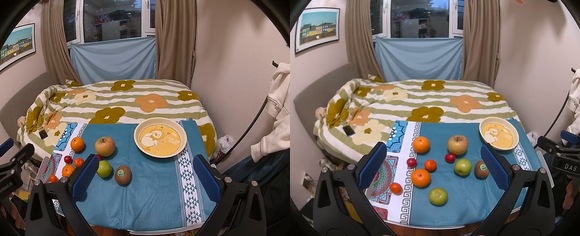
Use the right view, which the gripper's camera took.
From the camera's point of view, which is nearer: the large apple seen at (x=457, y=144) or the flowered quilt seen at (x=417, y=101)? the large apple
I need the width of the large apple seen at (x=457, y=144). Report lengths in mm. 70 mm
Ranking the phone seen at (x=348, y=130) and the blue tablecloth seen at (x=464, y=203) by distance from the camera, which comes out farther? the phone
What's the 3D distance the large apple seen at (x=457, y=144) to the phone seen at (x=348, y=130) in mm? 820 mm
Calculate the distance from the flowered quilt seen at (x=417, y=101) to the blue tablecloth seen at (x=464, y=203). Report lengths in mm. 905 mm
